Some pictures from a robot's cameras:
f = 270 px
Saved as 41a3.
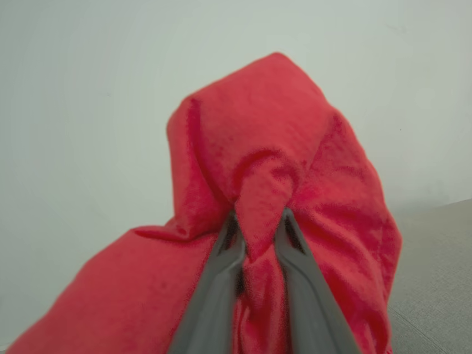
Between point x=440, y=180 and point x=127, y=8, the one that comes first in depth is point x=127, y=8.
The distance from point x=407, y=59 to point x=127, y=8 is 83cm.
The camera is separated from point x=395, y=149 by 98cm.
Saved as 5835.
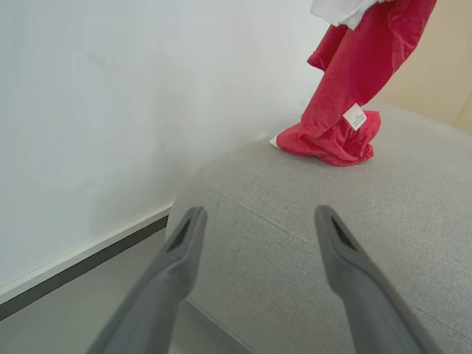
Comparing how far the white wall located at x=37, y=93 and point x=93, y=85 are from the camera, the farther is point x=93, y=85.
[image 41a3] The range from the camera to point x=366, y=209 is 11cm.
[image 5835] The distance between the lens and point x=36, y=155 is 44cm.
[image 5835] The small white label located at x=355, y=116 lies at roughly 40cm from the camera.
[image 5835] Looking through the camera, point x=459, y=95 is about 111cm away.
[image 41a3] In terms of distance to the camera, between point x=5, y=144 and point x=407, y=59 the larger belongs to point x=407, y=59.
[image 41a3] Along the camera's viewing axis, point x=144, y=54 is 54cm out.
